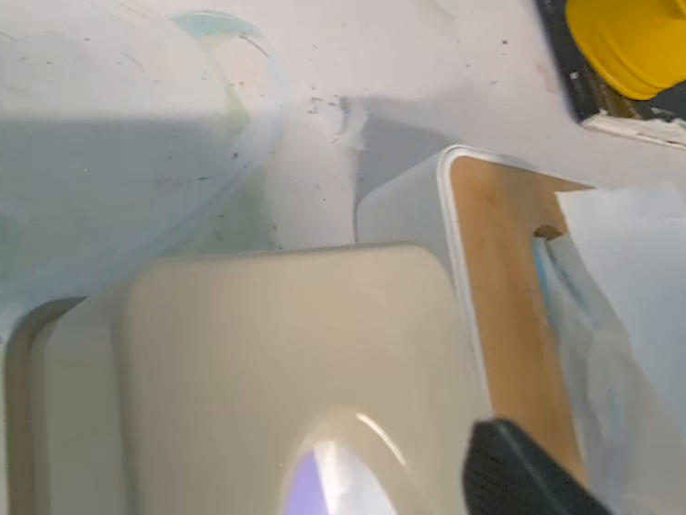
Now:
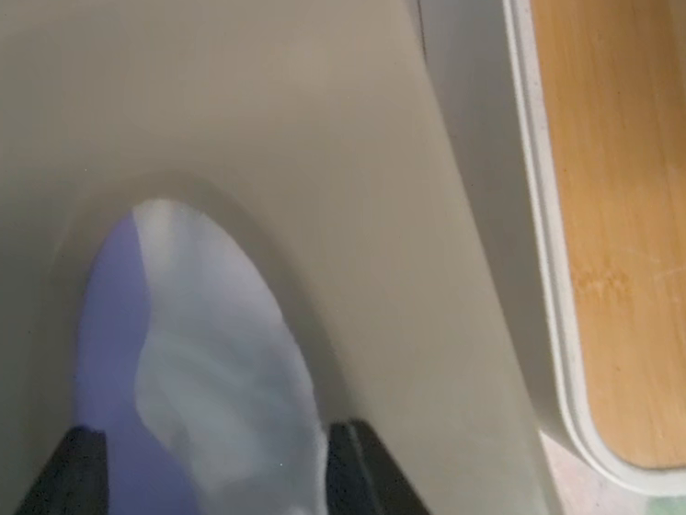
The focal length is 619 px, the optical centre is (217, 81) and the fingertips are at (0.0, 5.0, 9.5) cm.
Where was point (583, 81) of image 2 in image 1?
[508, 388]
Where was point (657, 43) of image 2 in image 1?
[538, 369]
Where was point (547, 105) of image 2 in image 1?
[493, 403]
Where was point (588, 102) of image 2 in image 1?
[510, 404]
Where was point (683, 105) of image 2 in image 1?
[554, 413]
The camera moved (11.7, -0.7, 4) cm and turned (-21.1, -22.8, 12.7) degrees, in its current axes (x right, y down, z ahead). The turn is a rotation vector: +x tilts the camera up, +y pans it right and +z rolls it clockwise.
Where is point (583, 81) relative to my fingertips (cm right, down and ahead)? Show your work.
In image 1: (508, 388)
Lens distortion: small
Corrected for the turn = (508, 388) rotated by (21.1, 22.8, -12.7) degrees = (900, 78)
Disparity in x = 900 - 583 = 317 px
Pixels from centre = 900 - 217 = 683 px
Depth = (focal length × move right - pixels from centre × move ahead) / disparity = (619 × 11.7 - 683 × 4) / 317 = (7242.3 - 2732) / 317 = 4510.3 / 317 = 14.2 cm
Right of the camera = (x - centre x) × depth / focal length = (583 - 217) × 14.2 / 619 = 8.4 cm
Down from the camera = (y - centre y) × depth / focal length = (81 - 81) × 14.2 / 619 = 0.0 cm
From the fingertips = (right, down, depth) - fingertips = (8.4, 0.0, 14.2) - (0.0, 5.0, 9.5) = (8.4, -5.0, 4.7) cm
If I closed now, would that point be between the fingertips? no
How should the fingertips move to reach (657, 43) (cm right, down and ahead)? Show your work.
In image 1: (538, 369)
Lens distortion: small
Corrected for the turn = (538, 369) rotated by (21.1, 22.8, -12.7) degrees = (954, 51)
Disparity in x = 954 - 657 = 297 px
Pixels from centre = 954 - 217 = 737 px
Depth = (focal length × move right - pixels from centre × move ahead) / disparity = (619 × 11.7 - 737 × 4) / 297 = (7242.3 - 2948) / 297 = 4294.3 / 297 = 14.5 cm
Right of the camera = (x - centre x) × depth / focal length = (657 - 217) × 14.5 / 619 = 10.3 cm
Down from the camera = (y - centre y) × depth / focal length = (43 - 81) × 14.5 / 619 = -0.9 cm
From the fingertips = (right, down, depth) - fingertips = (10.3, -0.9, 14.5) - (0.0, 5.0, 9.5) = (10.3, -5.9, 5.0) cm
If I closed now, would that point be between the fingertips? no
